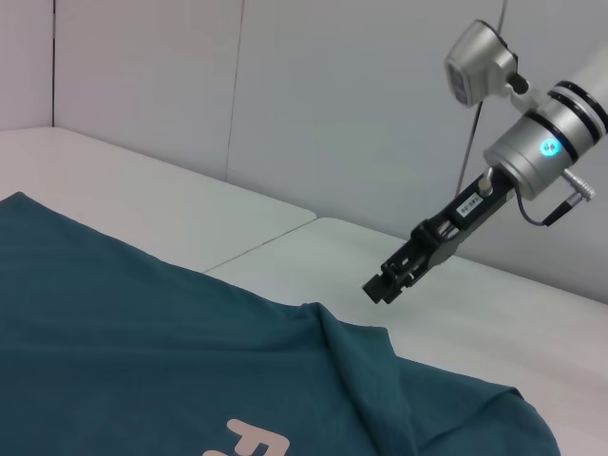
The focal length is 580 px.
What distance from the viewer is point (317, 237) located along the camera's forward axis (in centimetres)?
78.6

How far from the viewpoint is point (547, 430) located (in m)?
0.439

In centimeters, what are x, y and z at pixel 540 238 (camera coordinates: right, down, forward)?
(32.7, 1.0, 78.8)

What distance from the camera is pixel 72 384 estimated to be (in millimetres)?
412

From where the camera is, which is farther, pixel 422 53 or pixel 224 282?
pixel 422 53

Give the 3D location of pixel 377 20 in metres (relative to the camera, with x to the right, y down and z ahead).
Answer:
(0.110, -0.292, 0.805)

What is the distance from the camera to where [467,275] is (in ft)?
2.465

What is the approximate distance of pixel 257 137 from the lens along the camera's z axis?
929 millimetres

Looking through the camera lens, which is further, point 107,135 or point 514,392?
point 107,135

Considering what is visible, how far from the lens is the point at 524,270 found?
80.1 cm

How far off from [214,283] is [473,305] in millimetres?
298

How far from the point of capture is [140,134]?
102.7 centimetres

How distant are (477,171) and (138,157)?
0.564 metres

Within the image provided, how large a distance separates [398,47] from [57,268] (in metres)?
0.527

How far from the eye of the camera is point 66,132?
3.528 feet

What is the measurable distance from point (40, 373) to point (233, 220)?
1.334 ft

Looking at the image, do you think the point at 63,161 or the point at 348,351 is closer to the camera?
the point at 348,351

